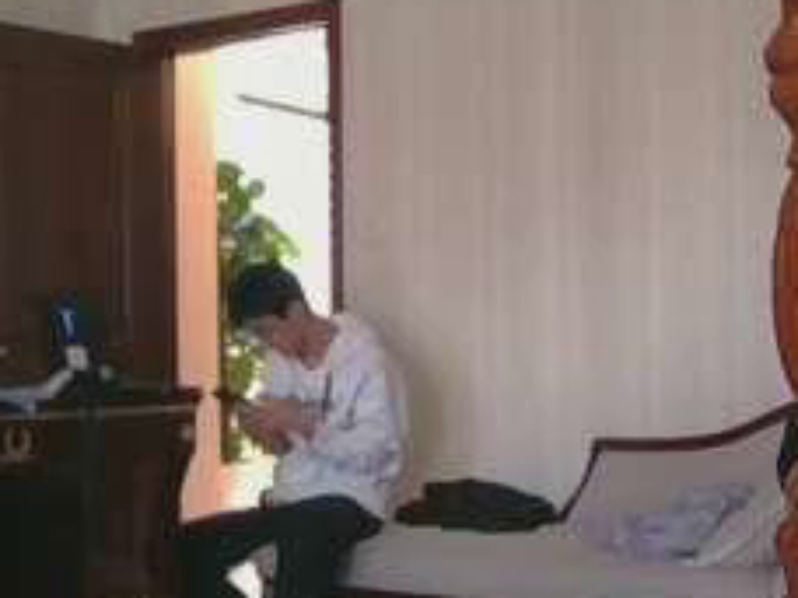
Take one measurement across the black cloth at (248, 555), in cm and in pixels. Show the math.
Real size ≈ 41.9 cm
Endpoints: (187, 523), (326, 597)
Size in pixels = √((326 - 187)² + (597 - 523)²) = 157 px
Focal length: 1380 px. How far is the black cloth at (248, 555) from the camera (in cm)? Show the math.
Distance from the camera = focal length × real size / size in pixels = 1380 × 41.9 / 157 = 368.3 cm
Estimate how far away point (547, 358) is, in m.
4.275
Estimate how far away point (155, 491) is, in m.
3.489
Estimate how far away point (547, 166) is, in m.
4.272
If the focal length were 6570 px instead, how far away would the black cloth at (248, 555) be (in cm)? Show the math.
Distance from the camera = focal length × real size / size in pixels = 6570 × 41.9 / 157 = 1753.4 cm
